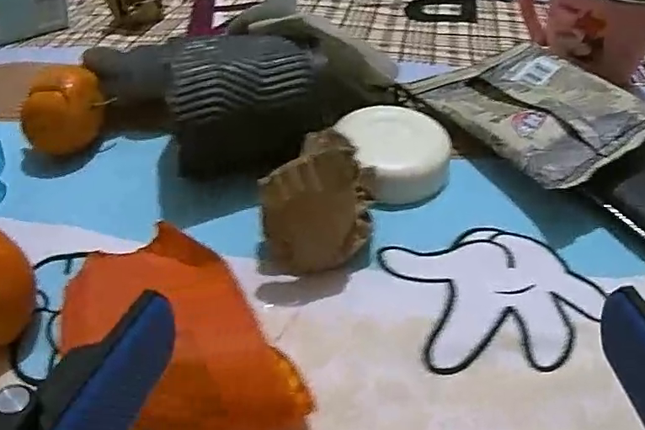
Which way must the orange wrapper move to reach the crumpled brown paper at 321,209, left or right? right
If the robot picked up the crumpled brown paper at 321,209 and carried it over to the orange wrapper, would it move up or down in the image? down
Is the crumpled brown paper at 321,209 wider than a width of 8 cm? No.
